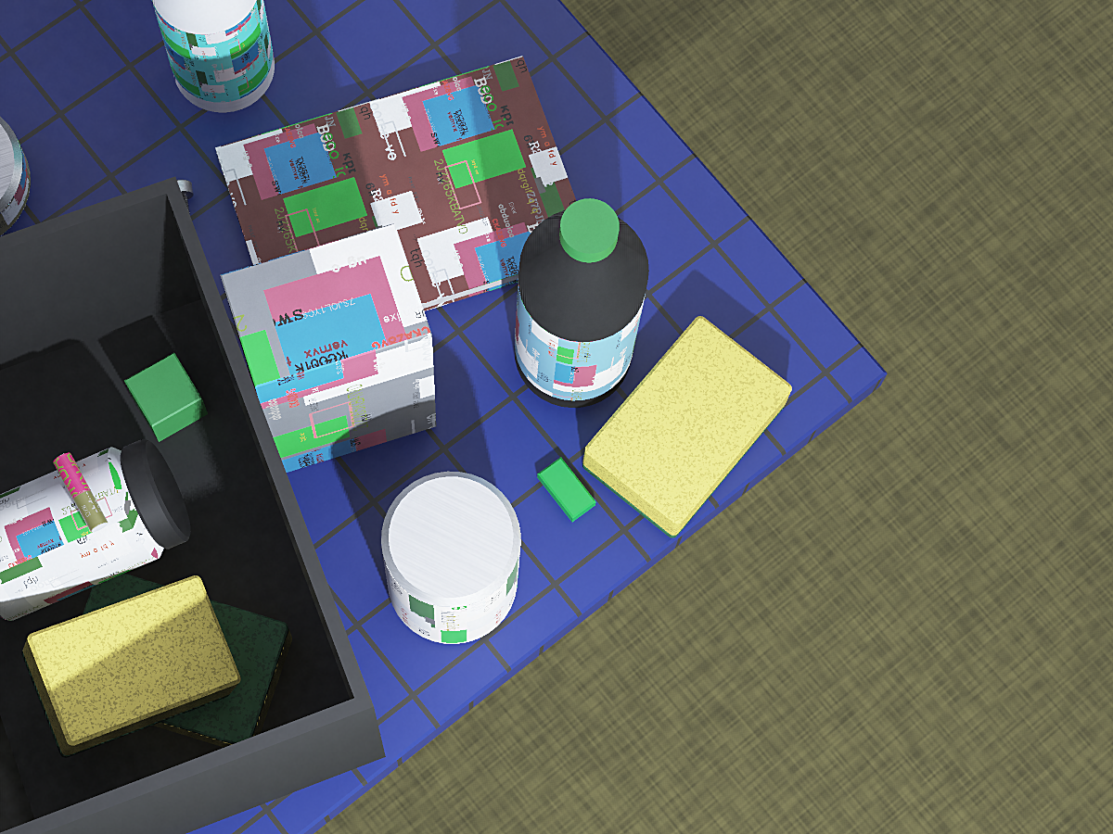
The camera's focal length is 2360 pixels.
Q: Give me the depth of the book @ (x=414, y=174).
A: That's 1.41 m.
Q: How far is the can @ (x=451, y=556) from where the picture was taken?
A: I'd estimate 1.24 m.
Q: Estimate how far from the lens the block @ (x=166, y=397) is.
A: 1.34 m from the camera.
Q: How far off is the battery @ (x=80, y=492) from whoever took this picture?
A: It's roughly 1.25 m from the lens.
